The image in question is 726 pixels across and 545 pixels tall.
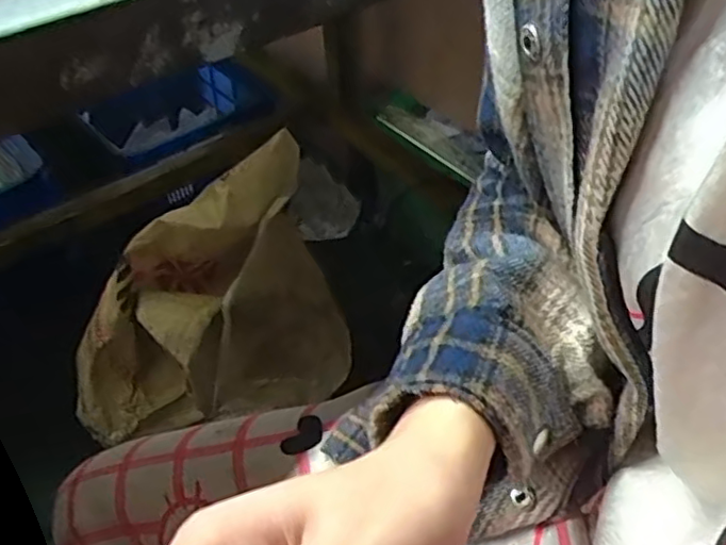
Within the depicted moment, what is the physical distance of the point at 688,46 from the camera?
0.191m

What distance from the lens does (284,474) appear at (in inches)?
17.38

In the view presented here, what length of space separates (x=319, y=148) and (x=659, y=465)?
1.121 m

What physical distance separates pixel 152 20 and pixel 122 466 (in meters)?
0.327

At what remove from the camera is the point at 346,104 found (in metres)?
1.259

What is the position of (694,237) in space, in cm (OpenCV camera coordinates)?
(9.2, -1.0, 18.3)

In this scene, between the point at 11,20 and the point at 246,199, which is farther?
the point at 246,199

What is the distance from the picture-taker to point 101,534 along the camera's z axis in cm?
47.9

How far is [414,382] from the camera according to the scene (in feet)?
0.805

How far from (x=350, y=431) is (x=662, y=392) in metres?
0.247

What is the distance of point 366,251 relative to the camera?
1.455 metres

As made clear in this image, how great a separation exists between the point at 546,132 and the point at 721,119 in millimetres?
75

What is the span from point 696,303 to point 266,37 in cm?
31.5

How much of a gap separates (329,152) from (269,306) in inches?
20.02

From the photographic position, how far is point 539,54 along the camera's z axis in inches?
9.17

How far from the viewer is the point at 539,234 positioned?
0.320m

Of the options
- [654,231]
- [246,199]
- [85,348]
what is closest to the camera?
[654,231]

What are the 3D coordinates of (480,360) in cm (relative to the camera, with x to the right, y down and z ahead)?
(4.5, 3.4, 25.5)

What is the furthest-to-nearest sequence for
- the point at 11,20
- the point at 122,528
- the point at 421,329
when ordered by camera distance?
1. the point at 122,528
2. the point at 11,20
3. the point at 421,329

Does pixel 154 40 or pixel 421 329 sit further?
pixel 154 40

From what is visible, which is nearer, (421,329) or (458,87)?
(421,329)

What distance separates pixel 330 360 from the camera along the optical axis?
3.362ft

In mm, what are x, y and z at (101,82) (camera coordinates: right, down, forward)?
(-144, -105, 364)
